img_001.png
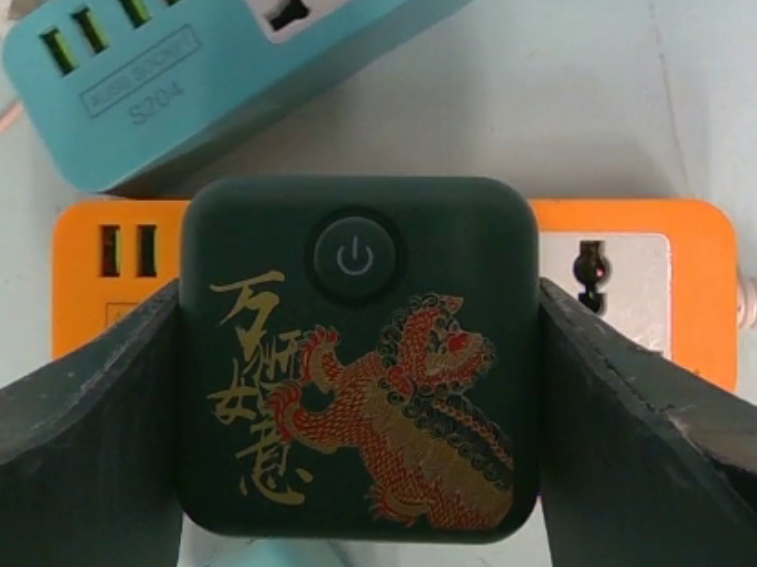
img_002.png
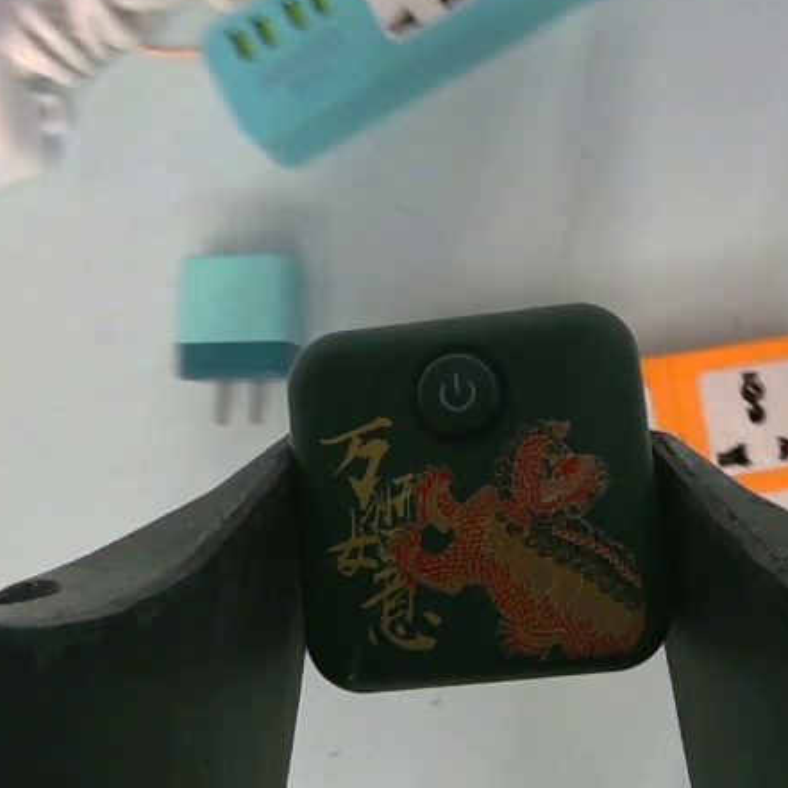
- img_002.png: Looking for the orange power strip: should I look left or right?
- right
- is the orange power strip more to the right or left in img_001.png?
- left
